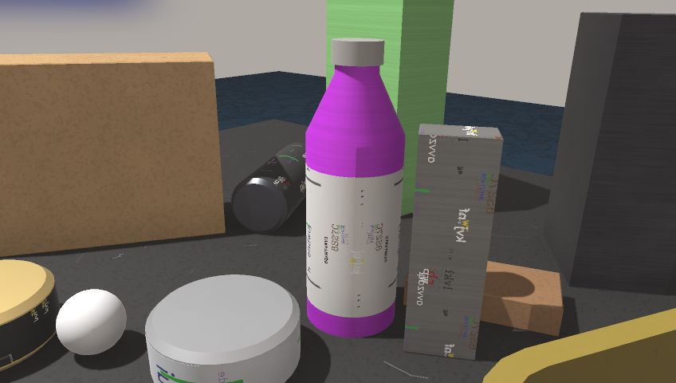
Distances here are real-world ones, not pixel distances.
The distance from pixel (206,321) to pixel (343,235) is 0.089 metres.
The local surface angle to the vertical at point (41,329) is 0 deg.
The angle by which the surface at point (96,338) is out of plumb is 1 deg.
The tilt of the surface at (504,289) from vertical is 90 deg.
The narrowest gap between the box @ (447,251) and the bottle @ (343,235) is 0.011 metres.
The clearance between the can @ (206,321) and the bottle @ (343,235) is 0.018 metres.
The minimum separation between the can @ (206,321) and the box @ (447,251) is 0.062 metres.
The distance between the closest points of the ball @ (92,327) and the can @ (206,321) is 0.020 metres.
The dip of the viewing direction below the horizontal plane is 20 deg.
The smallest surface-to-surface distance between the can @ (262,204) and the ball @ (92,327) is 0.157 metres.
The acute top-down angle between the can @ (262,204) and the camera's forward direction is 13 deg.
